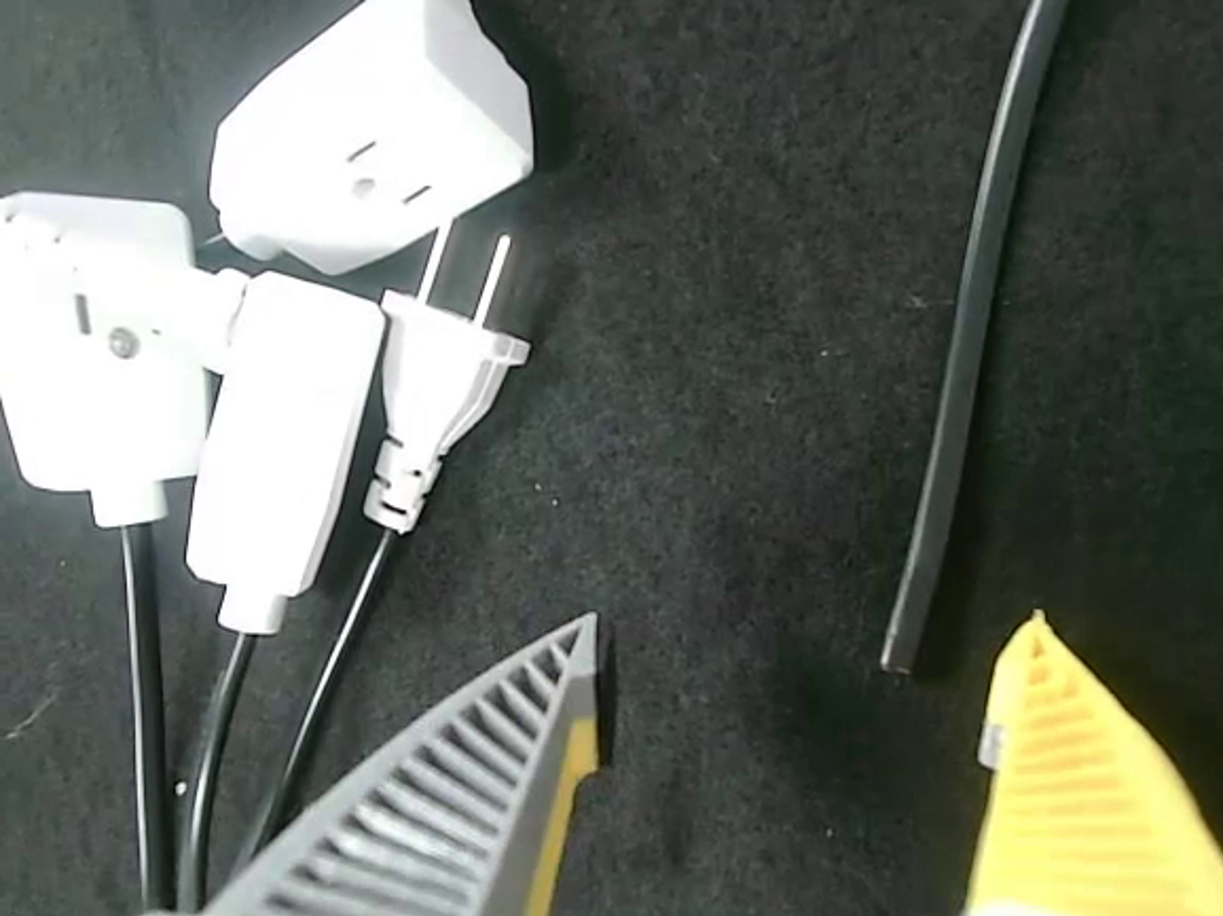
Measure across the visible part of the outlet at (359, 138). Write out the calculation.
Physical size: about 5.7 cm
Edge pixels: (220, 219), (503, 56)
Apparent size = sqrt((503 - 220)^2 + (219 - 56)^2) = 327 px
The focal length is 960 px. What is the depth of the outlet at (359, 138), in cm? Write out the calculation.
Depth = focal length * physical size / apparent size = 960 * 5.7 / 327 = 16.7 cm
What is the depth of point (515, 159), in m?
0.159
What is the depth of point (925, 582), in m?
0.136
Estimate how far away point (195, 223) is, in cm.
20.4
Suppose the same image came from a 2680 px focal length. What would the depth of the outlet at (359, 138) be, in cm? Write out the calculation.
Depth = focal length * physical size / apparent size = 2680 * 5.7 / 327 = 46.7 cm
